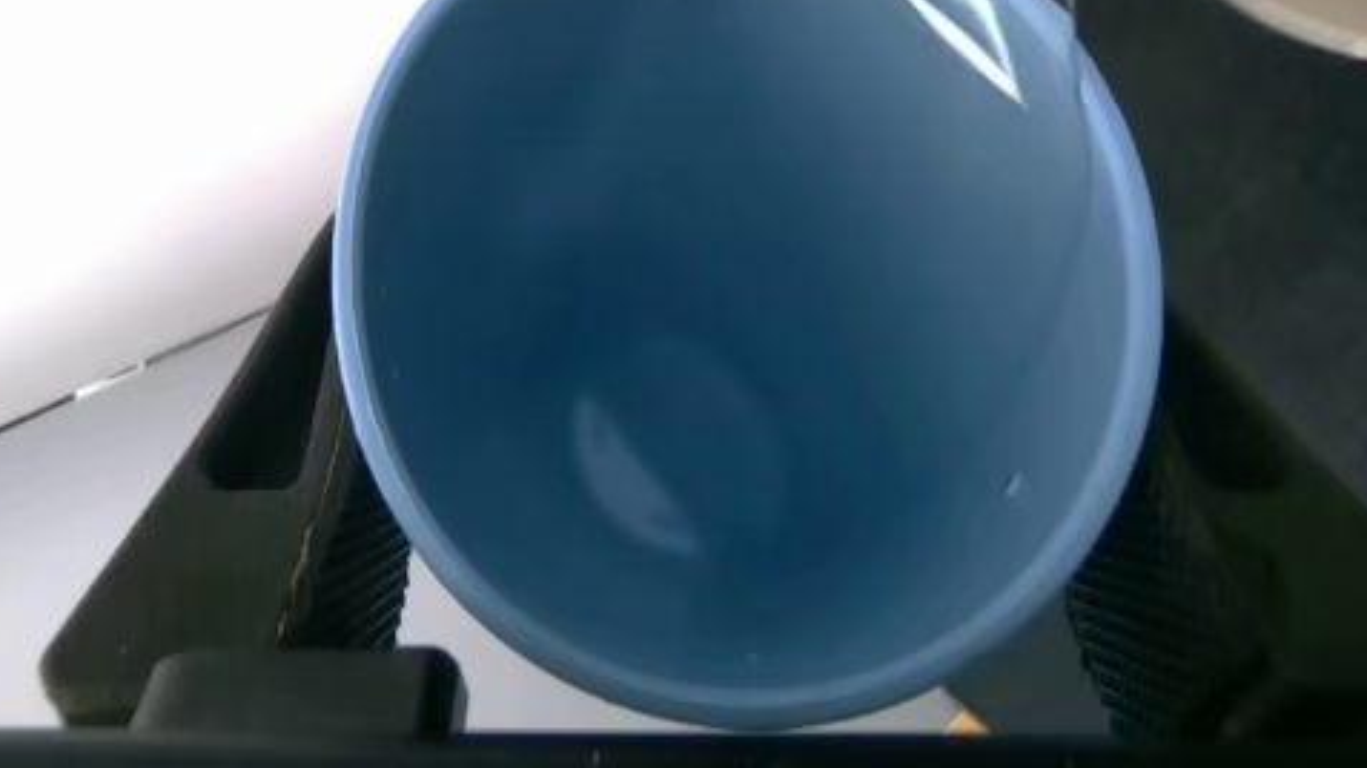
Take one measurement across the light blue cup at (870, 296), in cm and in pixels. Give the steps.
Actual size ≈ 6.7 cm
Opposite edges: (336, 296), (1162, 296)
Size in pixels = 1162 − 336 = 826 px
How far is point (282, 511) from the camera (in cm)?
7.5
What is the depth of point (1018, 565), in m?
0.072
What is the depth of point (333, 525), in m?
0.075
